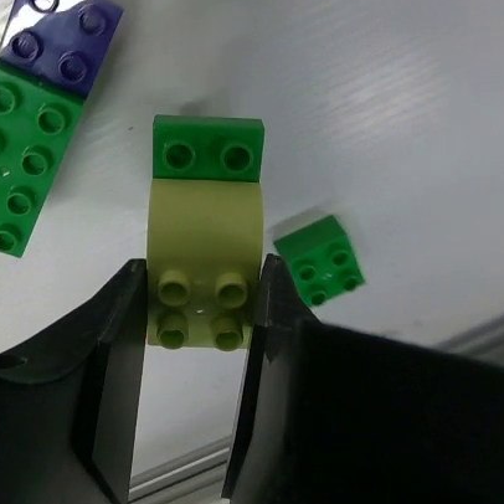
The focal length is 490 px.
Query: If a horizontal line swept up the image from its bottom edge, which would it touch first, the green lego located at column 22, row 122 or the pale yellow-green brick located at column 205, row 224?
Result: The pale yellow-green brick.
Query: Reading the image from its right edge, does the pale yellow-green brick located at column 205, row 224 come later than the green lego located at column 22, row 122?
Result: No.
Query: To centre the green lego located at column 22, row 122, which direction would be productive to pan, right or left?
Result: Left.
